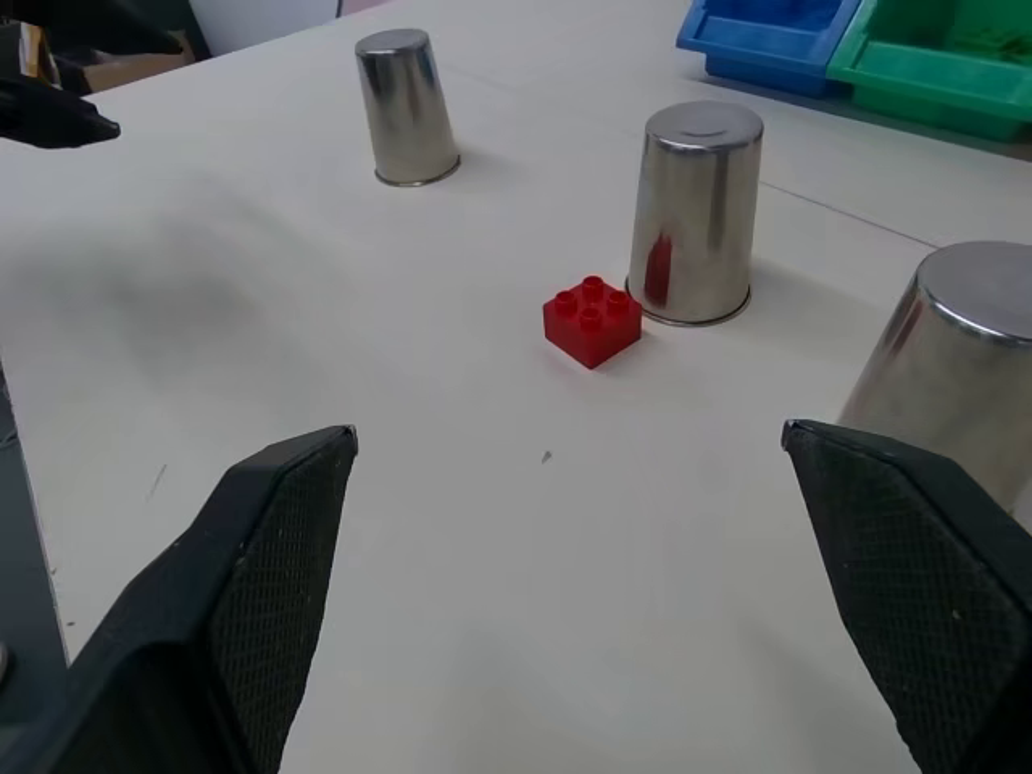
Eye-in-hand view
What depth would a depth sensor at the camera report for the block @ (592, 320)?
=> 10.5 inches.
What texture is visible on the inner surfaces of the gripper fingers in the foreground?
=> A fine grid-like texture
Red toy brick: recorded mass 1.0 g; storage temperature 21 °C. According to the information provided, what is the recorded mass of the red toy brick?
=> The recorded mass of the red toy brick is 1.0 g.
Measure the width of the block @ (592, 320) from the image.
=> 1.6 inches.
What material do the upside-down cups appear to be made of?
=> Shiny metal
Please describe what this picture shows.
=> The picture shows a white table with three inverted metal cups, a red toy brick and some plastic bins, viewed from between two black gripper fingers.
